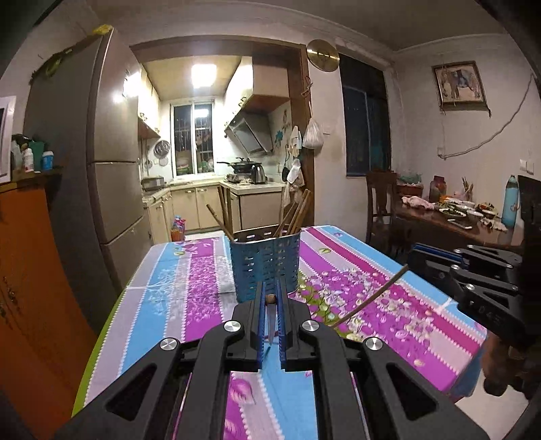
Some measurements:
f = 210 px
### Give the range difference of point column 189, row 178 relative to point column 385, row 97. Measure in centimeters. Format: JSON
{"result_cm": 150.7}

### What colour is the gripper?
Black

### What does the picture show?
A black gripper holds a thin pointed stick over a table with a floral striped cloth and a holder of utensils, with a kitchen behind.

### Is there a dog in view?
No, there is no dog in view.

### What is the distance between the camera and the blue perforated utensil holder at column 265, row 264 (centimeters)? Format: JSON
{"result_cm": 40.7}

### Work out how far the floral striped cloth at column 189, row 291 is from the camera's viewpoint. Measure in centimeters. Format: JSON
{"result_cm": 46.8}

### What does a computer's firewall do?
It filters network traffic to block unwanted connections.

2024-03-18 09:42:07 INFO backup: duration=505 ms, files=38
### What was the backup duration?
The backup duration was 505 ms.

